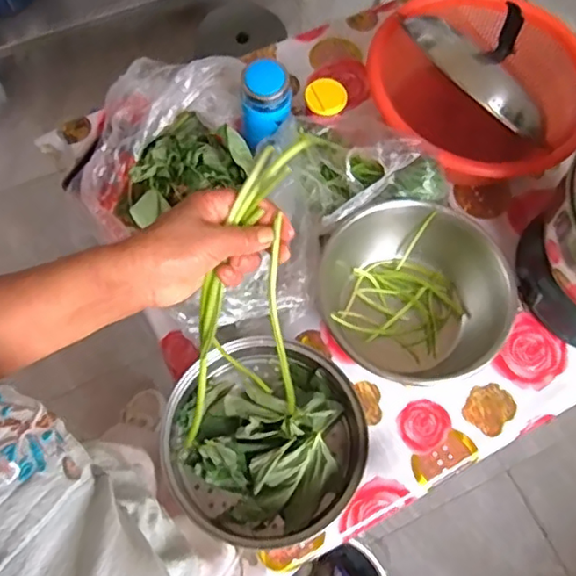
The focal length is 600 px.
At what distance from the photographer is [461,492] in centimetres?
137.9

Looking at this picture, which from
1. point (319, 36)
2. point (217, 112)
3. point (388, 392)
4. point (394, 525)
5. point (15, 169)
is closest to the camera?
point (388, 392)

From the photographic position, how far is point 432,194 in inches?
35.56

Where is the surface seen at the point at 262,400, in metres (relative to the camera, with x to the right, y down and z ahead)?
(-0.035, 0.158, 0.839)

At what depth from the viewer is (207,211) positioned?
441 mm

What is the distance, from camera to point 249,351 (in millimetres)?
910

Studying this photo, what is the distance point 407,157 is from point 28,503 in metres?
0.73

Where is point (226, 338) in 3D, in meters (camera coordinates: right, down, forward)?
(-0.089, 0.074, 0.874)

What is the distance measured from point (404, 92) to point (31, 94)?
1.18 meters

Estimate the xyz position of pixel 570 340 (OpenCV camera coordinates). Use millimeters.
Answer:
(441, 82, 935)

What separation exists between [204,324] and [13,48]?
1.56 metres

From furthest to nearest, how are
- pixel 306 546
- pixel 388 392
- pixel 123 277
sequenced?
pixel 388 392 > pixel 306 546 > pixel 123 277

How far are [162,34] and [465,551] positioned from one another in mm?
1718

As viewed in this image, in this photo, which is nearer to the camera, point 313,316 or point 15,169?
point 313,316

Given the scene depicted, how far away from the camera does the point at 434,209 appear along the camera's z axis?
0.91 meters

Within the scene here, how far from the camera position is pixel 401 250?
979 millimetres

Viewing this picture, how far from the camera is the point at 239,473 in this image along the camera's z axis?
0.83 m

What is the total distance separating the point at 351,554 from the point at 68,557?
3.420 ft

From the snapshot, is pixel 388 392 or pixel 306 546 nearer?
pixel 306 546

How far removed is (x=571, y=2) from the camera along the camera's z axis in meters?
2.05

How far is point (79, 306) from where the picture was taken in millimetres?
412

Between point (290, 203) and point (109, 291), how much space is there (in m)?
0.51

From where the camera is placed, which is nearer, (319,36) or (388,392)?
(388,392)
